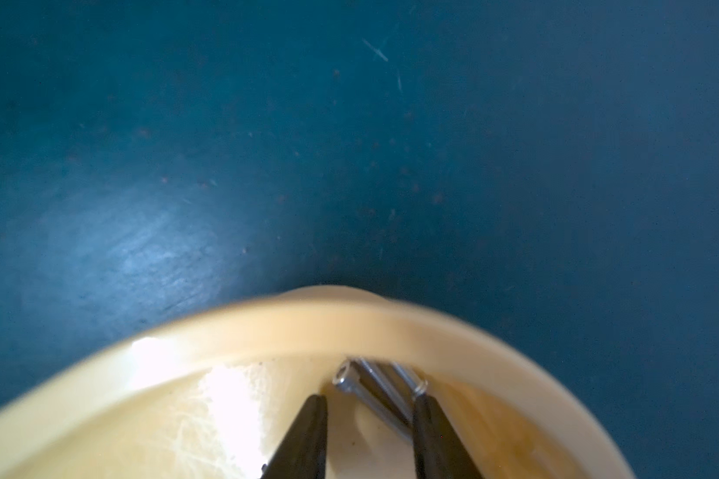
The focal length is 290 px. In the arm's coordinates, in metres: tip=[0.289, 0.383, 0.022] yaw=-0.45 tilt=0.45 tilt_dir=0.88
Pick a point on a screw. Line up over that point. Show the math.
Screw: pixel (347, 378)
Going straight down, the gripper lands at: (357, 410)
Gap right in the image ≈ -0.003 m
Gap up in the image ≈ 0.012 m
Image right, in the arm's axes = (cos(yaw), sin(yaw)) = (cos(-0.45), sin(-0.45)) = (0.900, -0.435)
Image up, in the arm's axes = (-sin(yaw), cos(yaw)) = (0.435, 0.900)
Move = gap right × image right + gap up × image up = -0.003 × (0.900, -0.435) + 0.012 × (0.435, 0.900) = (0.003, 0.012) m
Target = tip + move = (0.289, 0.383) + (0.003, 0.012) = (0.292, 0.395) m
Length of the move = √(0.003² + 0.012²) = 0.012 m
Lined up already (within 0.02 m)? 0.012 < 0.02, so yes
